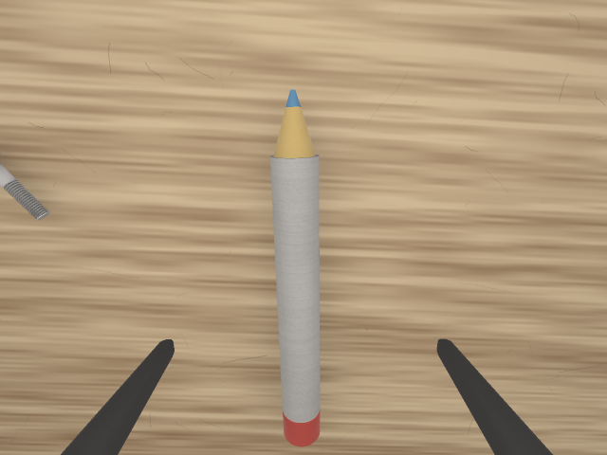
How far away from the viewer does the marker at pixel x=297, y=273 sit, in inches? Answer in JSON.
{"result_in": 4.5}
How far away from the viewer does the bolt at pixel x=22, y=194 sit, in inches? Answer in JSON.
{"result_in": 4.5}
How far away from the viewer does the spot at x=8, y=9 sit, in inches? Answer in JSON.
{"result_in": 4.0}
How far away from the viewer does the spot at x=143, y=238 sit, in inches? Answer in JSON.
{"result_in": 5.0}
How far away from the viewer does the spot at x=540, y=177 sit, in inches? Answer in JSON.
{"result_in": 4.8}
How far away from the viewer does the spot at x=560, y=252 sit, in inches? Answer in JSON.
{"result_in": 5.2}
